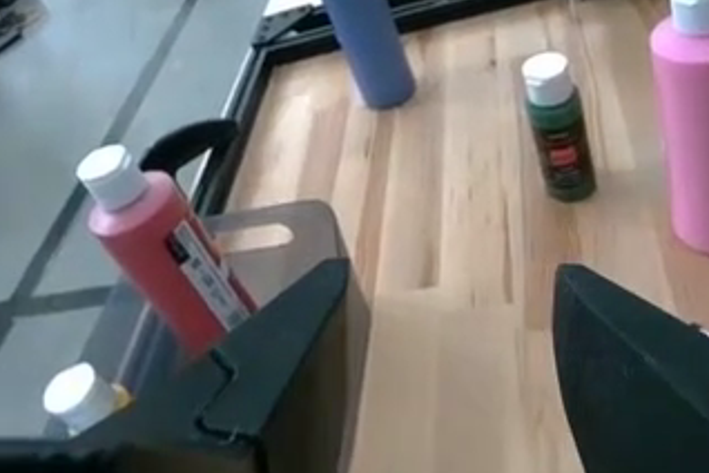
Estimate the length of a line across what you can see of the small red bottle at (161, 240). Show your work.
Actual size ≈ 4.8 cm
Edge pixels: (124, 270), (195, 215)
Size in pixels = √((195 - 124)² + (270 - 215)²) = 90 px
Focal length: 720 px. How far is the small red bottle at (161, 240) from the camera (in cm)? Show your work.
Distance from the camera = focal length · actual size / size in pixels = 720 · 4.8 / 90 = 38.4 cm
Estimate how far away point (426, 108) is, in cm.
61.2
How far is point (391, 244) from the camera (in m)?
0.505
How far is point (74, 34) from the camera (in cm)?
360.6
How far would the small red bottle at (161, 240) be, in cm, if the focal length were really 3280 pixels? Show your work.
Distance from the camera = focal length · actual size / size in pixels = 3280 · 4.8 / 90 = 174.9 cm
